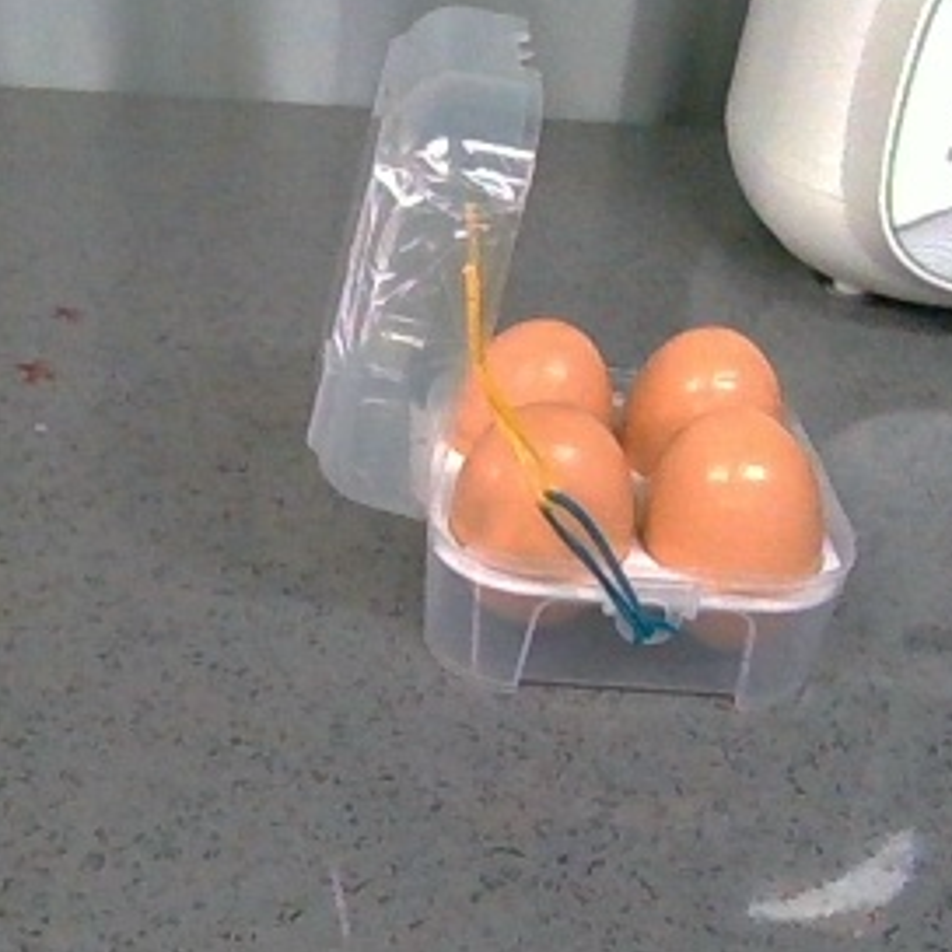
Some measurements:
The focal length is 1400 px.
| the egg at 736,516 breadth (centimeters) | 4 |
